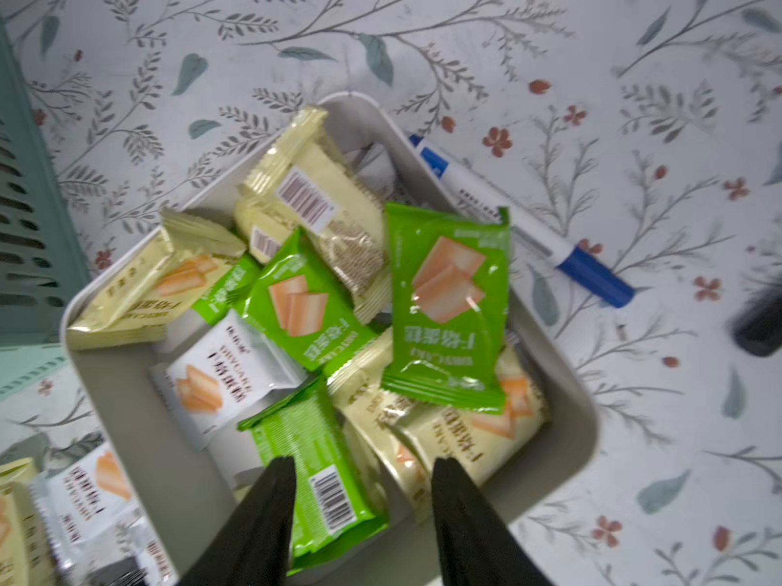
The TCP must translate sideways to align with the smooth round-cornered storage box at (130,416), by 12.2 cm to the left.
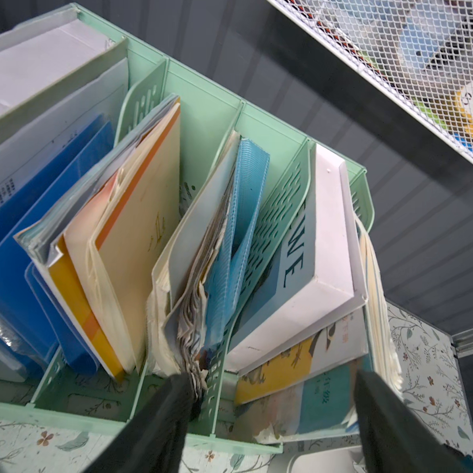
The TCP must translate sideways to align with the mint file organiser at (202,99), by 7.0 cm to the left.
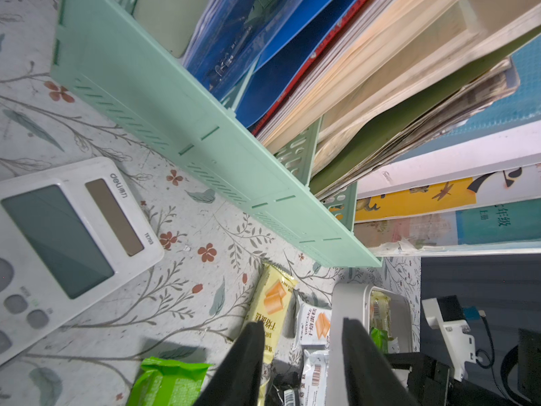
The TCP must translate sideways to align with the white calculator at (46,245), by 14.0 cm to the left.
